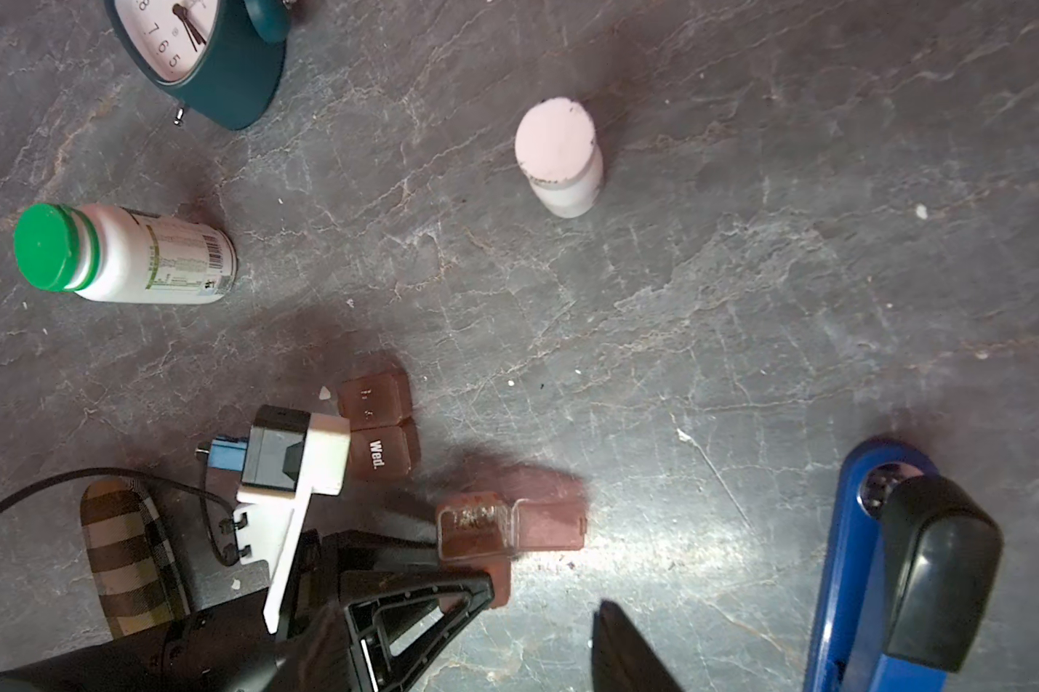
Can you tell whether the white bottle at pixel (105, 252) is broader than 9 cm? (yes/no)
no

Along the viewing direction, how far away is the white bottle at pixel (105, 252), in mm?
about 253 mm

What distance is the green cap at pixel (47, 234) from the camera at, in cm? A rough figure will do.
about 24 cm

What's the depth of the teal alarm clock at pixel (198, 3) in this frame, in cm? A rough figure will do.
about 27 cm

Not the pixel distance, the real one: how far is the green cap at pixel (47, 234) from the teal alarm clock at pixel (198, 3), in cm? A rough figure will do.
about 14 cm

